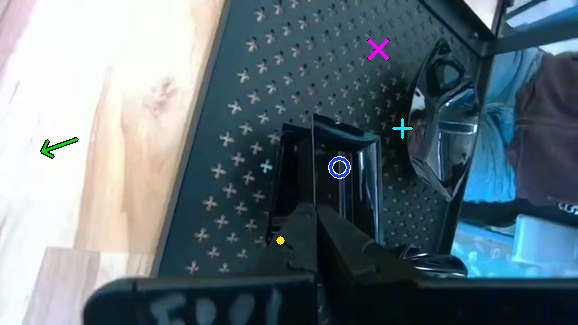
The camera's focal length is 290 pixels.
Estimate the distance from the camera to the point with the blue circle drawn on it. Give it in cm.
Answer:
14.5 centimeters.
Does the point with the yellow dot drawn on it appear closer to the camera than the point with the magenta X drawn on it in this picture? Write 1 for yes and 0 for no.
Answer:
1
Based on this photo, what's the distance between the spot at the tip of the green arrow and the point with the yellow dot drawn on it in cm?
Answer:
9.4 centimeters.
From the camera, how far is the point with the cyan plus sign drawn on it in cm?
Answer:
21.2 centimeters.
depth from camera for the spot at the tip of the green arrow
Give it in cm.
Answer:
10.4 centimeters.
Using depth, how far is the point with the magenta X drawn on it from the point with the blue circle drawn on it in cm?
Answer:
9.4 centimeters.
